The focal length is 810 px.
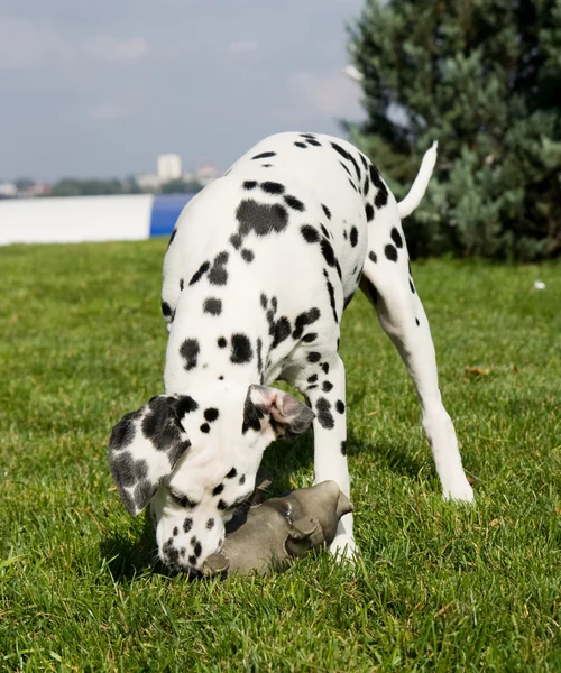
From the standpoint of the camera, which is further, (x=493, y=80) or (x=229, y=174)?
(x=493, y=80)

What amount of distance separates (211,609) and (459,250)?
11574mm

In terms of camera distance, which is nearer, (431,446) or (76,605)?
(76,605)

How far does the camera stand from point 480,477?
432 cm

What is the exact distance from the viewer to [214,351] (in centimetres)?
314

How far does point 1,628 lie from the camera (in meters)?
3.02

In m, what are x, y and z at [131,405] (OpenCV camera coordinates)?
(-1.10, 0.51, 6.02)

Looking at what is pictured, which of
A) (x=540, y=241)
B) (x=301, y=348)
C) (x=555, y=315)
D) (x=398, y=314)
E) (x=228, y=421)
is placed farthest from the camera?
(x=540, y=241)

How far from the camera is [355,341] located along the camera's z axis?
26.8 feet

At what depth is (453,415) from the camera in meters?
5.37

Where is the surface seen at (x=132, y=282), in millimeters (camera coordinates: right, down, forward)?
(-2251, -830, 12383)

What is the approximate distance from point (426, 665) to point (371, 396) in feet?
10.8

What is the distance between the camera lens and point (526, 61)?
13.4 metres

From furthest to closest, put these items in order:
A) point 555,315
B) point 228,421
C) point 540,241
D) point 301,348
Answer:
point 540,241
point 555,315
point 301,348
point 228,421

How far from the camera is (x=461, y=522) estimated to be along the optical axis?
3652 millimetres

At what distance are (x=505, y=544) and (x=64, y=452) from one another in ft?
9.30

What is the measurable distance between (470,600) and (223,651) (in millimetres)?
901

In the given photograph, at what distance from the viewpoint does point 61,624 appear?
9.95ft

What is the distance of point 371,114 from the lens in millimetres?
14414

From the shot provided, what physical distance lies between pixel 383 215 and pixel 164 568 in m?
2.28

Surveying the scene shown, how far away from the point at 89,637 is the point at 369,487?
1.74 m

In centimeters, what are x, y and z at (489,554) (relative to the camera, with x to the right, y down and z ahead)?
(85, 89, 331)

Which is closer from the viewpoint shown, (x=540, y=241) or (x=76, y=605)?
(x=76, y=605)
